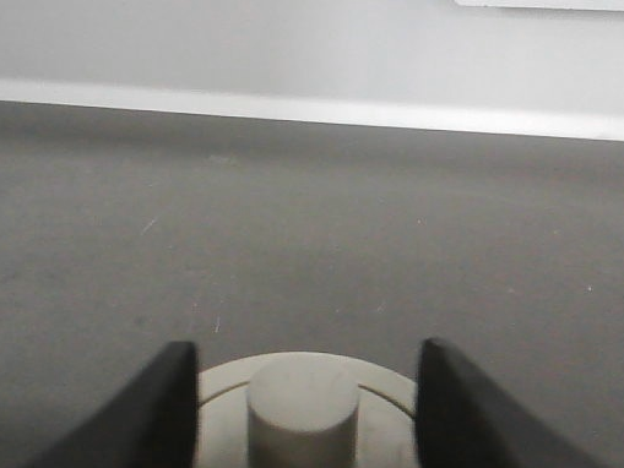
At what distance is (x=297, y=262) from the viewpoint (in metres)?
0.381

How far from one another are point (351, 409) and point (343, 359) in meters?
0.036

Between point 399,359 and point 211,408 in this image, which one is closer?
point 211,408

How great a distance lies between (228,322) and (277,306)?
0.030 meters

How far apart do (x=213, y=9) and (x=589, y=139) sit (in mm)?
422

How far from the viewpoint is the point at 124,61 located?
0.696 meters

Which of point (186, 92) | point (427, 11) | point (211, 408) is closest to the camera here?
point (211, 408)

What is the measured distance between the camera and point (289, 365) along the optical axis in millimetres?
126

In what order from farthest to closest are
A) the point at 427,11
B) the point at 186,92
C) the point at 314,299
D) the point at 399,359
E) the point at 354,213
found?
1. the point at 186,92
2. the point at 427,11
3. the point at 354,213
4. the point at 314,299
5. the point at 399,359

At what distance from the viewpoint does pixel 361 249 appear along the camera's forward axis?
401mm

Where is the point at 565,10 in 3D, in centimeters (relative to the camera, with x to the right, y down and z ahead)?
(24.6, -21.7, 59.2)

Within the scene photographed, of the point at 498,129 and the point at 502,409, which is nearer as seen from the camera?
the point at 502,409

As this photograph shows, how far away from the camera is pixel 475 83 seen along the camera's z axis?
64.4 centimetres

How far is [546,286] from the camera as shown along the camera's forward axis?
1.202 feet

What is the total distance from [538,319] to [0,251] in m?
0.329

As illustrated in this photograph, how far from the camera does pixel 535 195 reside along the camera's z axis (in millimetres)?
497

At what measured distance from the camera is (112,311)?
32.7cm

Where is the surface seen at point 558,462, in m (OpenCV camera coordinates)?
(0.031, 0.029, 0.077)

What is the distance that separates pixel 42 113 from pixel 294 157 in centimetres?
32.0

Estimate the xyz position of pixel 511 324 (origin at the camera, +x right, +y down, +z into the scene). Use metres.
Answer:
(0.108, 0.049, 0.328)

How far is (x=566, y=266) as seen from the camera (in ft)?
1.279

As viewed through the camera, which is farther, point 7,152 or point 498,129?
point 498,129

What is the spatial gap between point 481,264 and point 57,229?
28.6 centimetres
